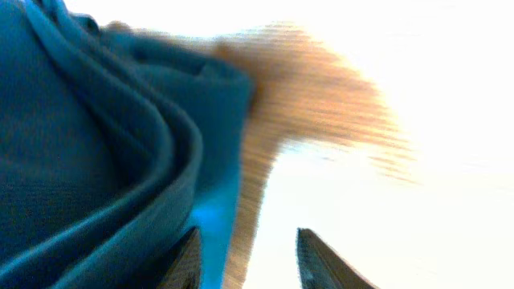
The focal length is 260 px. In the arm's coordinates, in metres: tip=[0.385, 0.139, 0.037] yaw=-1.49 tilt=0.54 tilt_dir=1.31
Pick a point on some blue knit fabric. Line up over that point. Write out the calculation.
Blue knit fabric: pixel (124, 107)
Spot straight below the gripper: (300, 191)
Error right in the picture ~ -0.054 m
Error up in the picture ~ 0.045 m
Picture right, in the arm's axes = (cos(yaw), sin(yaw)) = (cos(-1.49), sin(-1.49)) = (0.081, -0.997)
Picture up, in the arm's axes = (-sin(yaw), cos(yaw)) = (0.997, 0.081)
Move = error right * picture right + error up * picture up = -0.054 * (0.081, -0.997) + 0.045 * (0.997, 0.081) = (0.040, 0.057) m
Goal = tip + move = (0.385, 0.139) + (0.040, 0.057) = (0.425, 0.196) m
Length of the move = sqrt(0.040**2 + 0.057**2) = 0.070 m
Lined up before the move (within 0.02 m)? 0.070 >= 0.02, so no
